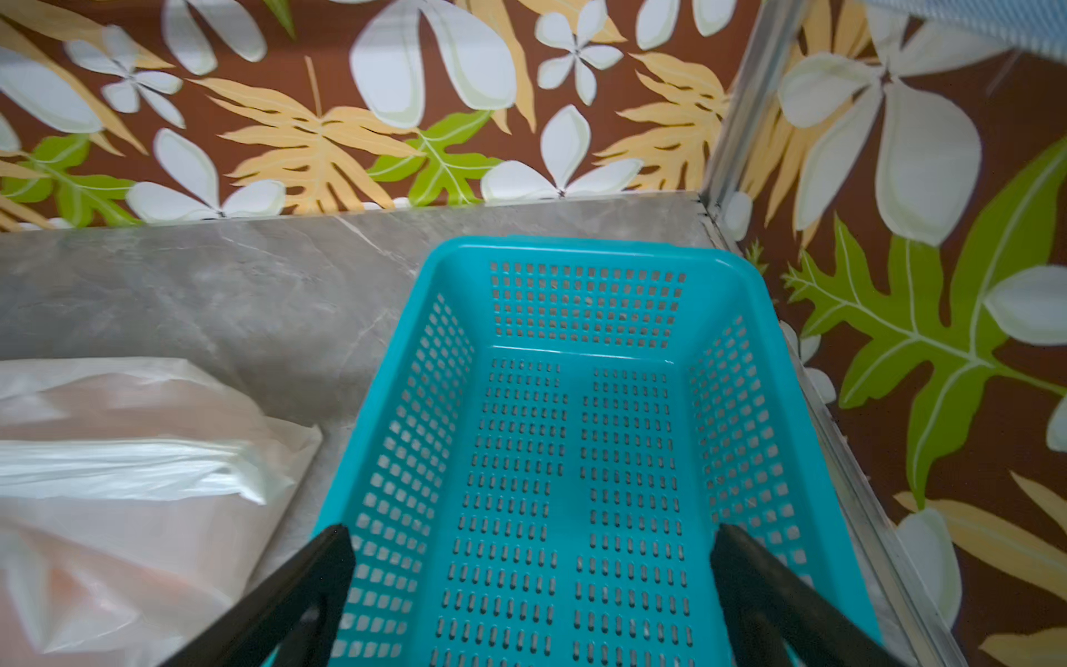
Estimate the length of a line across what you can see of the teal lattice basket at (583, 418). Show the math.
Physical size ≈ 26.3 cm
Edges: (346, 452), (820, 452)
Apparent size = 820 - 346 = 474 px
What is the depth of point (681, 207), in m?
0.505
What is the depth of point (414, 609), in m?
0.248
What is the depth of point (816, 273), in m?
0.384
